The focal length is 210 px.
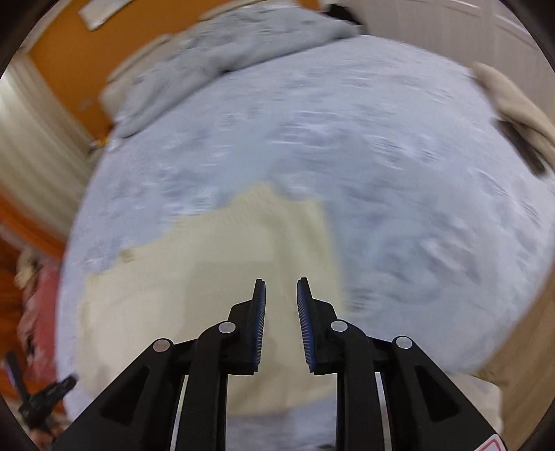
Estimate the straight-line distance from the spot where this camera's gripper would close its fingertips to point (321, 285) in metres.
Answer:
0.093

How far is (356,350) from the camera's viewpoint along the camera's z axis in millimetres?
66

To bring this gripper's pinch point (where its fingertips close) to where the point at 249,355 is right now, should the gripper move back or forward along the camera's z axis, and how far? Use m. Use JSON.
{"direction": "back", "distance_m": 0.059}

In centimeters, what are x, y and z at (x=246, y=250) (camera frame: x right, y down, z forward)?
(-3.9, 2.1, 26.2)

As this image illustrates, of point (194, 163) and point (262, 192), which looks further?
point (194, 163)

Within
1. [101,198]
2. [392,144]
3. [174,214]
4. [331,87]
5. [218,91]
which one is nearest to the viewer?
[392,144]

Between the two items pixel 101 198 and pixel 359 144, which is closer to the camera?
pixel 359 144

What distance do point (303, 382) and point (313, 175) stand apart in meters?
0.252

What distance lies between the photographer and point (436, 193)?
0.694ft

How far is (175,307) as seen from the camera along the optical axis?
25.0 centimetres

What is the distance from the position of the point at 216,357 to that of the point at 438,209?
0.261 meters

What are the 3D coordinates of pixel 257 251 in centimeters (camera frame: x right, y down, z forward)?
(-2.5, 2.2, 25.6)

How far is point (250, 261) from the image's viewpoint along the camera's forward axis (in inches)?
9.93

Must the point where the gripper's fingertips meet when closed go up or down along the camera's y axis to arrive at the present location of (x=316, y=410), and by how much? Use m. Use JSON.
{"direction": "down", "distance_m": 0.129}

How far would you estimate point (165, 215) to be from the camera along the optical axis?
14.14 inches

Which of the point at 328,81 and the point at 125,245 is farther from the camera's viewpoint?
the point at 328,81

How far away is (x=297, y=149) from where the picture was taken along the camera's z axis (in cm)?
32.6

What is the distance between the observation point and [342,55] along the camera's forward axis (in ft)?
1.804

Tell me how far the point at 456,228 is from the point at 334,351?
0.218 m

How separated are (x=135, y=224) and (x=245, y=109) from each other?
0.382m

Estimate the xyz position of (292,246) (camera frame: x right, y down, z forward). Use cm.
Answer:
(1.6, 1.5, 24.4)

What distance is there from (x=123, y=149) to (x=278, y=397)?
3.692 ft

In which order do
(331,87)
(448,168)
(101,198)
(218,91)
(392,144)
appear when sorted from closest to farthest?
(448,168) → (392,144) → (331,87) → (101,198) → (218,91)

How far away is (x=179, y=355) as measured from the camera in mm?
68

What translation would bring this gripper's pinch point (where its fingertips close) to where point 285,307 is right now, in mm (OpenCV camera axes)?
(6, 39, 82)

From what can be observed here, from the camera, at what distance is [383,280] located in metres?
0.190

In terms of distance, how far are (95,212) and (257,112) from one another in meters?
0.624
